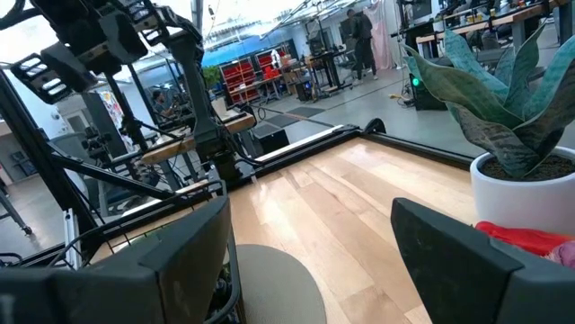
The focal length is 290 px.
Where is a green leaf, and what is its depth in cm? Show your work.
Position in the image: (454, 86)
Edge pixels: (455, 103), (468, 74)
Size in the image = √((468 - 455)² + (103 - 74)²) = 32 px
Actual size ≈ 3.0 cm
Distance from the camera = focal length × actual size / size in the image = 290 × 3.0 / 32 = 27.2 cm
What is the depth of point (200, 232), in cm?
7.6
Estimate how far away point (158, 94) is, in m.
3.10
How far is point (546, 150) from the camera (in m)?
0.28
